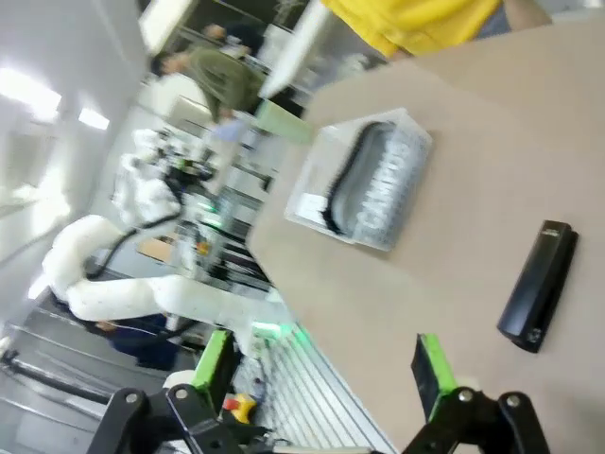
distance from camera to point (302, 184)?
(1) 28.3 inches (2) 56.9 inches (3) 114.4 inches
1
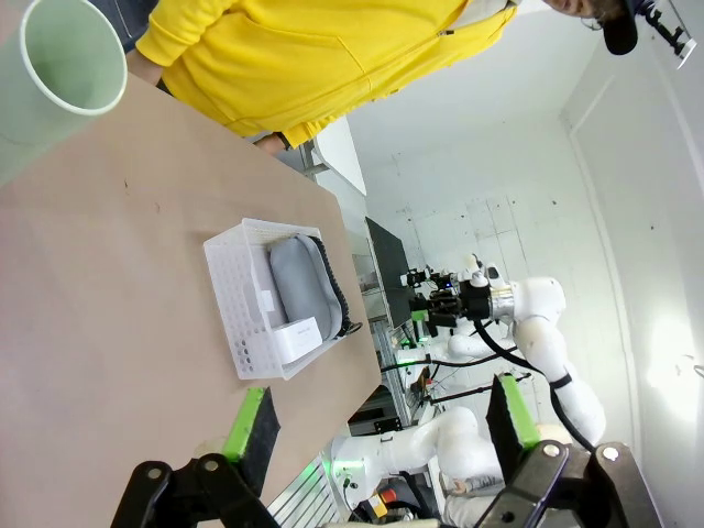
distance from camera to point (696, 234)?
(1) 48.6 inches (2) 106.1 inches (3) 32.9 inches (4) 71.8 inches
4
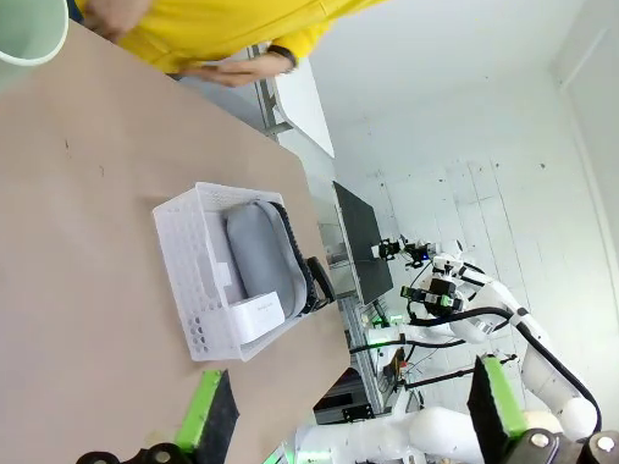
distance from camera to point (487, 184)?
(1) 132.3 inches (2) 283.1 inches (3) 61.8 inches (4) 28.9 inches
1
